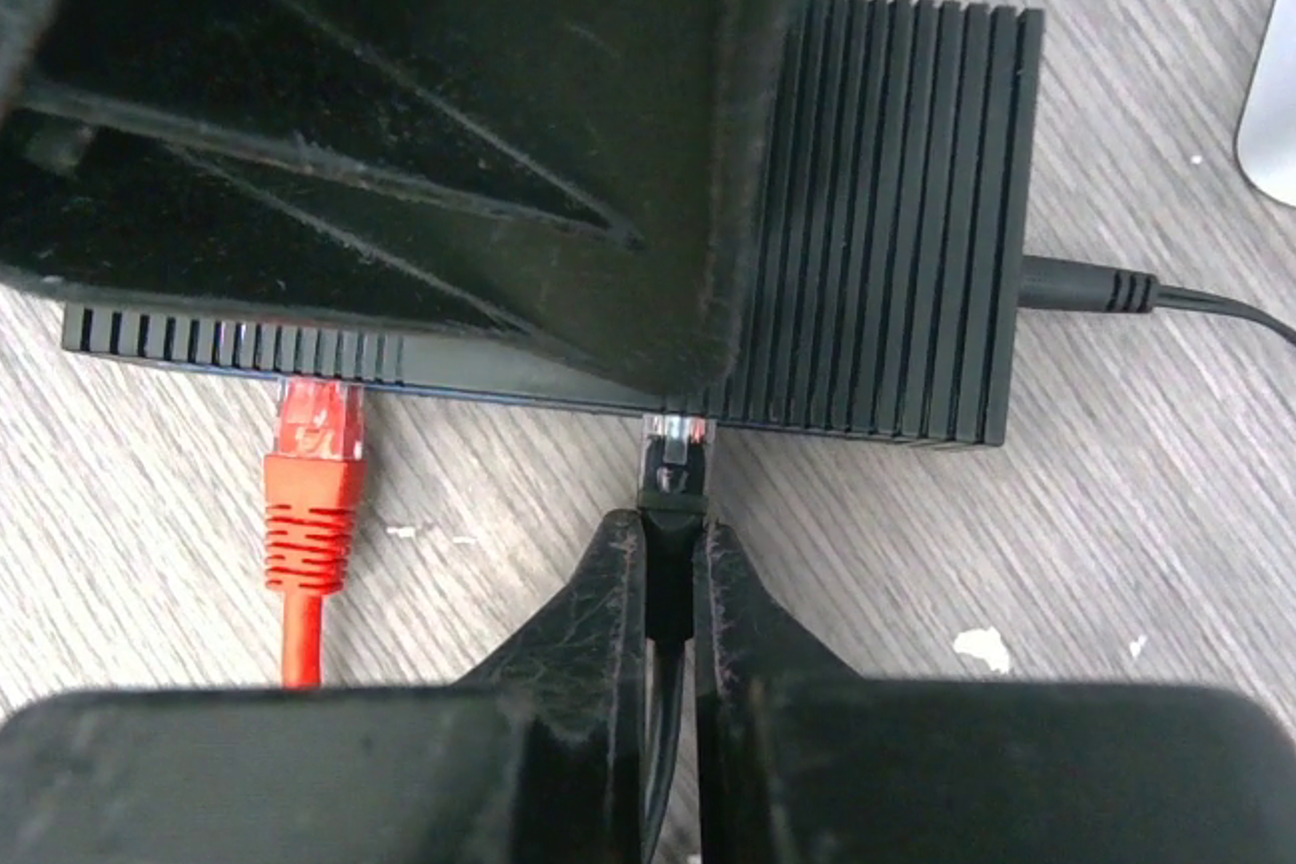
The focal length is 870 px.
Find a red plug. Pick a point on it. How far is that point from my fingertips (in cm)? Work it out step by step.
Where the fingertips would meet: at (674, 542), depth ≈ 14.9 cm
Red plug: at (312, 467), depth ≈ 13.6 cm
Forward = object depth − fingertip depth = 13.6 − 14.9 = -1.3 cm
Right of the fingertips ≈ -5.7 cm
Down from the fingertips ≈ -1.3 cm
Straight-line distance = √(forward² + right² + down²) = √((-1.3)² + (-5.7)² + (-1.3)²) = 6.0 cm
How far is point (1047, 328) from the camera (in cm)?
15.4
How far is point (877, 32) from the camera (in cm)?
11.7
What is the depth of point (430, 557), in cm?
15.2
